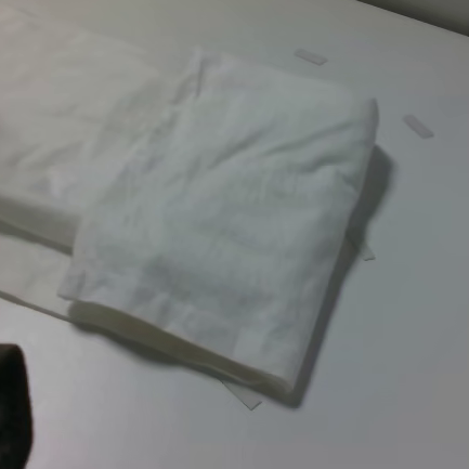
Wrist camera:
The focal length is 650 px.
How far must I translate sideways so my jaws align with the shirt at (184, 197) (cm)?
Answer: Left 5 centimetres
Measured only along the gripper's pointing direction, how far away from the fingertips is the shirt at (184, 197) (cm)?
Answer: 27 centimetres
